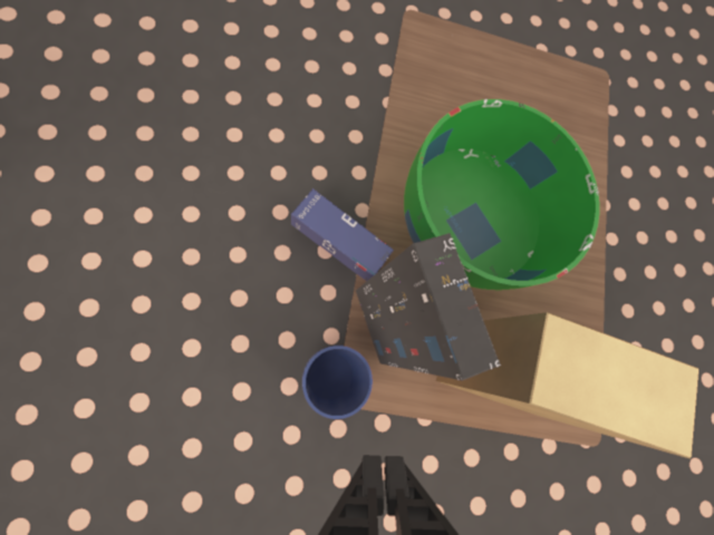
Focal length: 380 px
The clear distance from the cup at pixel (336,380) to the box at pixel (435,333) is 21 millimeters.
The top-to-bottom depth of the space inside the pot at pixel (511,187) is 67 millimeters.
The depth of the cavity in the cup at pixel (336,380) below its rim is 58 millimeters.
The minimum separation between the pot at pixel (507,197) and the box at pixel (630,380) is 33 millimeters.
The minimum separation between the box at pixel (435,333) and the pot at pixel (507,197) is 44 millimeters.
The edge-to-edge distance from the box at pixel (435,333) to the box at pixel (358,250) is 4 millimeters.
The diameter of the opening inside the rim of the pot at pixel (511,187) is 165 millimeters.
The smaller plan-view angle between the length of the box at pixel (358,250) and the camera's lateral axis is 36°.
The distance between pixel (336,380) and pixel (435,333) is 164 millimeters.
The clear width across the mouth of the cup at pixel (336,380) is 48 millimeters.
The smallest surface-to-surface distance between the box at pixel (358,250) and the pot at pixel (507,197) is 24 millimeters.
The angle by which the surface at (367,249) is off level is 0°.
